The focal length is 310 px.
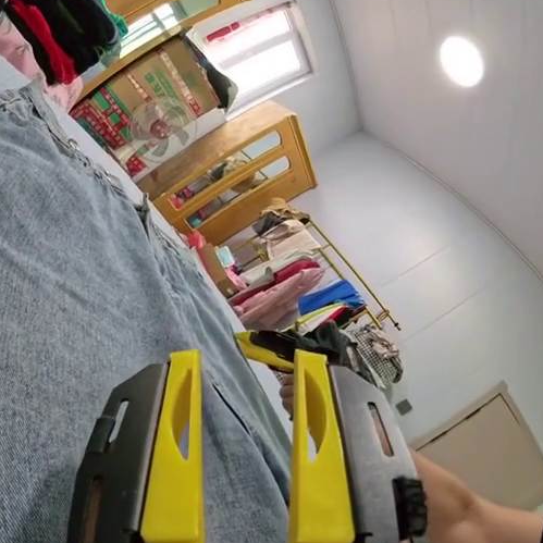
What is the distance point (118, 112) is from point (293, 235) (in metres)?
1.770

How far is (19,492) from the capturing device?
0.303 ft

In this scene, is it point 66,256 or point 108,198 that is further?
point 108,198

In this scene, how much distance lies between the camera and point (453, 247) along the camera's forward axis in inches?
111.28

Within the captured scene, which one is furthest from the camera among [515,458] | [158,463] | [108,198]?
[515,458]

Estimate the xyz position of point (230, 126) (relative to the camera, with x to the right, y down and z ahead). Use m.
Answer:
(-0.411, -1.585, 3.228)

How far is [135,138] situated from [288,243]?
1481 mm

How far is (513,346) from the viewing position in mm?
2153

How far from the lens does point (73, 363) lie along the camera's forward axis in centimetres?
19.7

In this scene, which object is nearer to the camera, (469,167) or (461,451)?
(461,451)

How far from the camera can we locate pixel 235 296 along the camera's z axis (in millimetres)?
2405

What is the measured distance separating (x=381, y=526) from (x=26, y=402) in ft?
0.644

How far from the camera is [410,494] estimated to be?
6.0 centimetres

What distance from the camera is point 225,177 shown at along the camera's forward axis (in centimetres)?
329.5

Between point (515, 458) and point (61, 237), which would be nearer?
point (61, 237)

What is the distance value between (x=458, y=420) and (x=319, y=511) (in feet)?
8.614

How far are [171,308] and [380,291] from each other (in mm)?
2648

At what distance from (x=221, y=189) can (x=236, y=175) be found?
0.221 m

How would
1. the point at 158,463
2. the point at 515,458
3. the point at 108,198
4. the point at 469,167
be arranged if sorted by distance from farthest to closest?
the point at 469,167 > the point at 515,458 > the point at 108,198 > the point at 158,463

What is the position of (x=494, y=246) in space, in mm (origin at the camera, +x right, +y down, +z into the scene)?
(2245, -392, 2733)

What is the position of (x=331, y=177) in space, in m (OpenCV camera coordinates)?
(0.730, -1.169, 3.783)

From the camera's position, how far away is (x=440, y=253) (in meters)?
2.831

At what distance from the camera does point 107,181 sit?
0.464 meters
